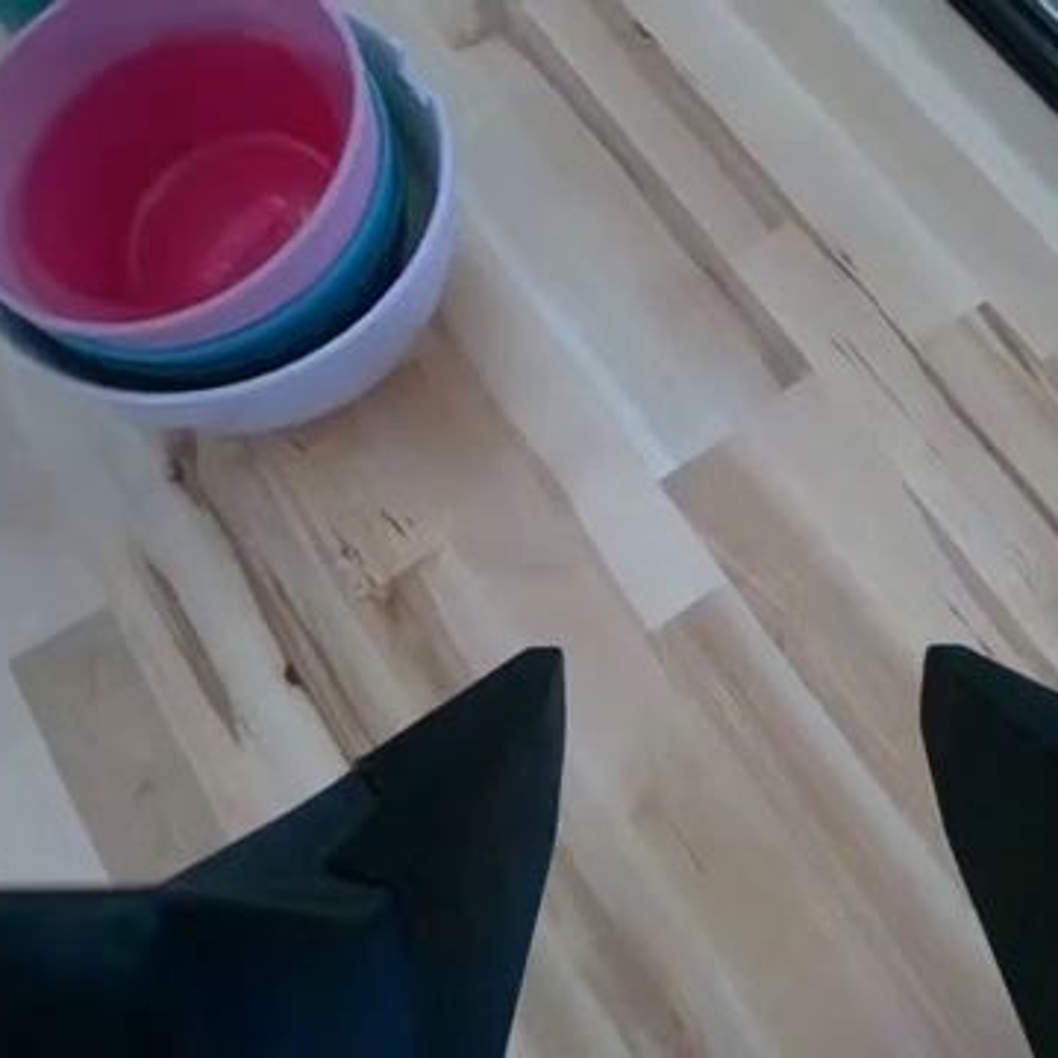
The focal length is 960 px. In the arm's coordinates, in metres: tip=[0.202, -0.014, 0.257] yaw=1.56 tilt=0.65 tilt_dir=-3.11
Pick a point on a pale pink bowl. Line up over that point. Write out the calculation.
Pale pink bowl: pixel (36, 268)
Where the gripper would land: (711, 780)
Error right in the image: about -0.239 m
Error up in the image: about 0.170 m
Image right, in the arm's axes = (cos(yaw), sin(yaw)) = (cos(1.56), sin(1.56)) = (0.011, 1.000)
Image up, in the arm's axes = (-sin(yaw), cos(yaw)) = (-1.000, 0.011)
Move = error right * image right + error up * image up = -0.239 * (0.011, 1.000) + 0.170 * (-1.000, 0.011) = (-0.173, -0.237) m
New position = tip + move = (0.202, -0.014) + (-0.173, -0.237) = (0.029, -0.251) m
Distance to move = sqrt((-0.173)^2 + (-0.237)^2) = 0.293 m
Already lined up (within 0.02 m)? 0.293 >= 0.02, so no
